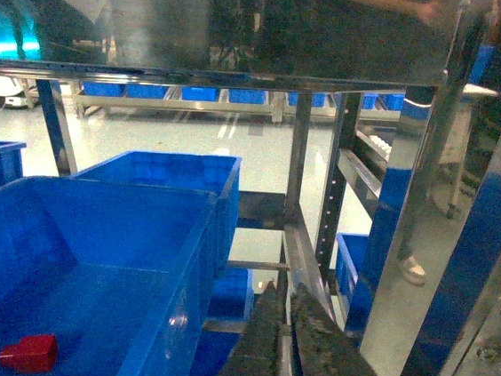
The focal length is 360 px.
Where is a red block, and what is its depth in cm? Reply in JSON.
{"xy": [29, 353], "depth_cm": 42.3}
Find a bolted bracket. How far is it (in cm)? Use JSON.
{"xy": [496, 338], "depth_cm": 26.8}
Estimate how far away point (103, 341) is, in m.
0.490
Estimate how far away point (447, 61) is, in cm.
14.4
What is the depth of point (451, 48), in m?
0.141
